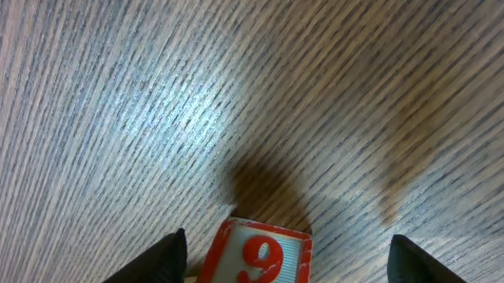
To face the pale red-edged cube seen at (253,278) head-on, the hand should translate 0.009 meters to the left and 0.004 meters down.
